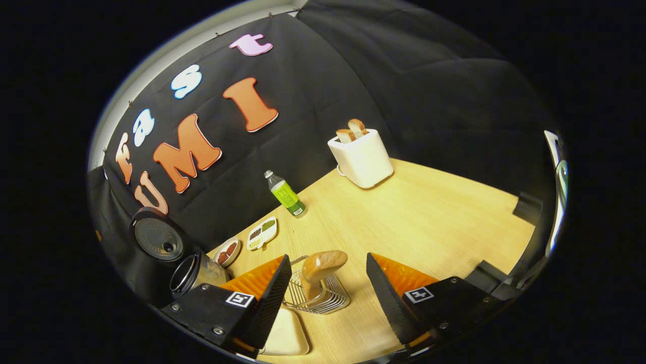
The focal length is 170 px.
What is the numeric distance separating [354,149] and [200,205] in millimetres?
809

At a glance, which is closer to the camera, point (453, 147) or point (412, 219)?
point (412, 219)

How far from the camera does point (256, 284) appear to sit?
86 millimetres

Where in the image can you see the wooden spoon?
(323, 266)

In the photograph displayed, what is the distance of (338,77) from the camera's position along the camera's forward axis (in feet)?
2.141

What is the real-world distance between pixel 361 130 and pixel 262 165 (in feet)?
1.647

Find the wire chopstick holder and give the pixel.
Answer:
(318, 299)

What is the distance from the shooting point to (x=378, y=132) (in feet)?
2.673

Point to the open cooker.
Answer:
[194,273]

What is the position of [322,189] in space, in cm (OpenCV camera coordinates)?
(-0.7, 1.9, 65.6)

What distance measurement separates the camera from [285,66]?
0.573m

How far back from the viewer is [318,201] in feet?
1.911

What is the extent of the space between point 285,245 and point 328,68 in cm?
91.5

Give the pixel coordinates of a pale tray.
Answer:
[285, 335]

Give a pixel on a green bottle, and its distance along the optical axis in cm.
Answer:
(285,195), 51.4 cm

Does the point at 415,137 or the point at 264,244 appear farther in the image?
the point at 415,137

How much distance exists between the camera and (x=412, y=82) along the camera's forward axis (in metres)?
0.454

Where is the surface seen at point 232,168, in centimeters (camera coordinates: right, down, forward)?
(-43.2, -9.2, 67.5)

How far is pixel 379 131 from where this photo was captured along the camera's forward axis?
81.6 centimetres

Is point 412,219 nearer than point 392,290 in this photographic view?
No

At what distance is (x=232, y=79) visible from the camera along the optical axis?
51.9 centimetres

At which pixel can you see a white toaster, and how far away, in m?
(361, 159), 0.408 m

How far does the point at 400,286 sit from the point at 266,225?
626 mm
